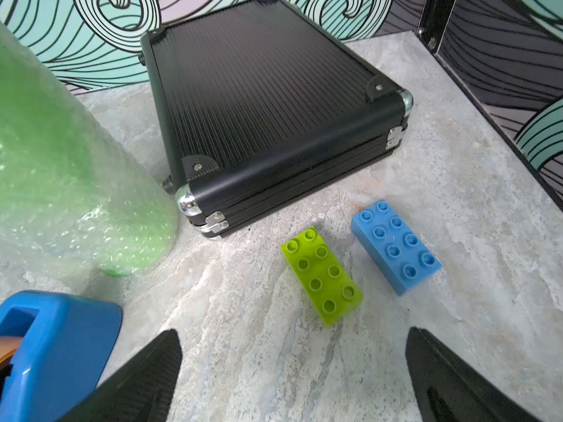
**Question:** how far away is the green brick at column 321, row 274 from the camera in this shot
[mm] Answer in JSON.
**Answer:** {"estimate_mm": 176}

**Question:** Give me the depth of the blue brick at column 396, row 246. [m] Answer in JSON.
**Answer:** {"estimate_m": 0.176}

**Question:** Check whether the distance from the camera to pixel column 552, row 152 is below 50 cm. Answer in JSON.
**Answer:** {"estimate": true}

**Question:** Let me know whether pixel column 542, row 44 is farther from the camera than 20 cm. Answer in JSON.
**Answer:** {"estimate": true}

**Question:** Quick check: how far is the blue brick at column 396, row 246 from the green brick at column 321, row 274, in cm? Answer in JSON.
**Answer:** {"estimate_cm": 6.0}

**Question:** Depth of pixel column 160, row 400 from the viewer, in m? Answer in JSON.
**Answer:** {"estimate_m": 0.088}

